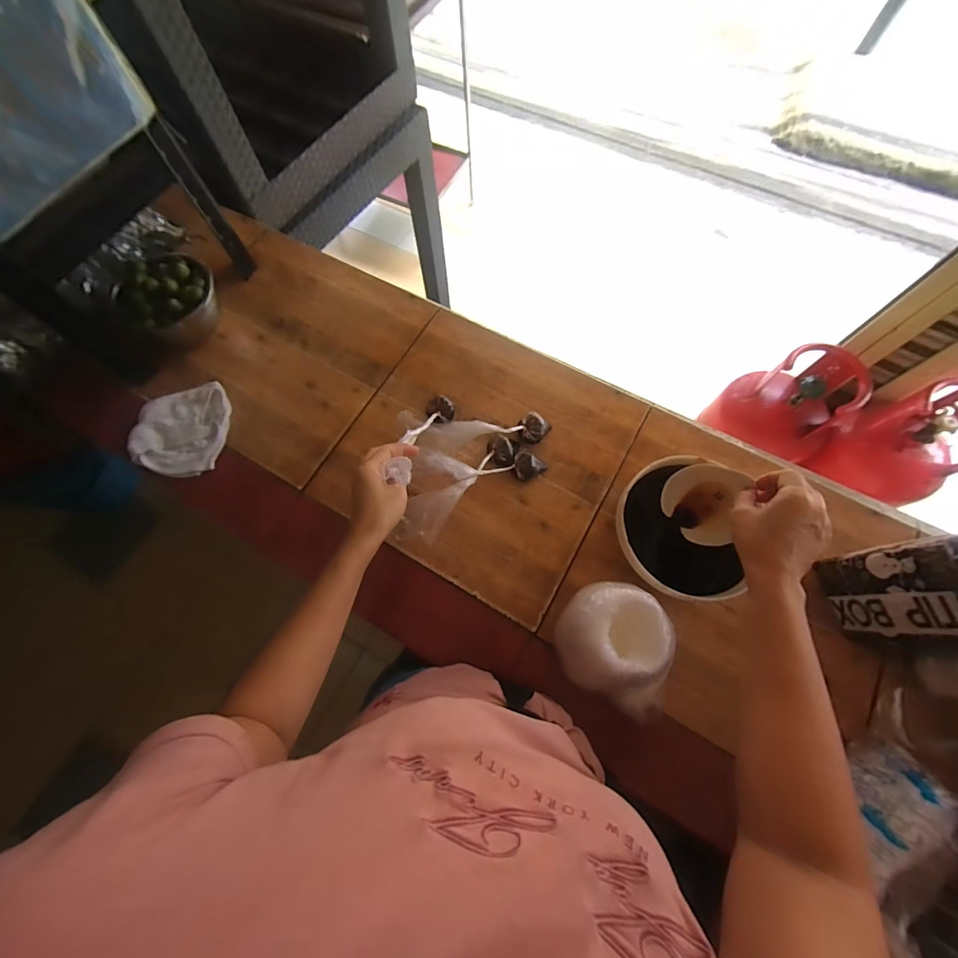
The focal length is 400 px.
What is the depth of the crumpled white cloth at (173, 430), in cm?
64.6
